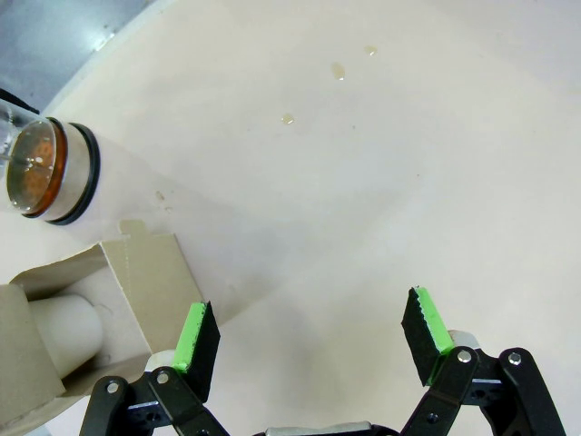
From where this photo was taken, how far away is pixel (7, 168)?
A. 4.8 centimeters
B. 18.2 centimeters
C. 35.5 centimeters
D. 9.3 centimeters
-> B.
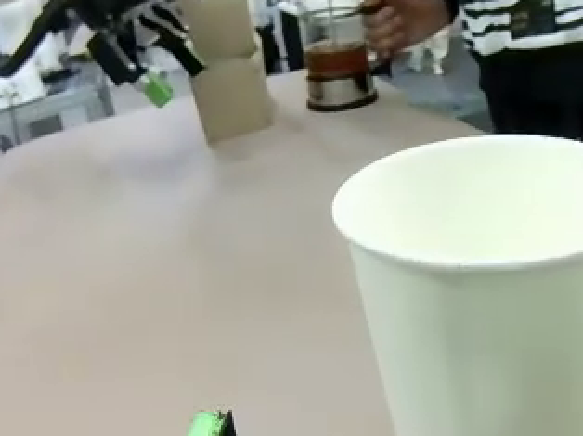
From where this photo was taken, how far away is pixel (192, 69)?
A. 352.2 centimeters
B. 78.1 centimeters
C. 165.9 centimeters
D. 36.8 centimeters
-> B.
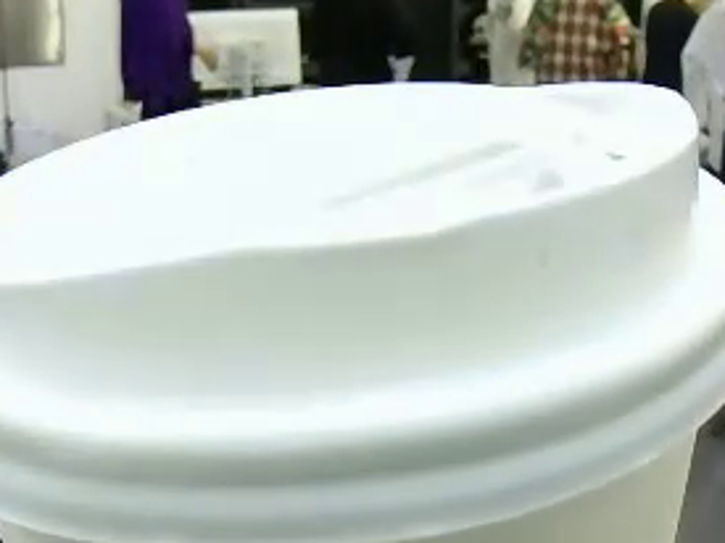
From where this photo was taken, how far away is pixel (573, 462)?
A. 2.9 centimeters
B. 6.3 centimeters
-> B.
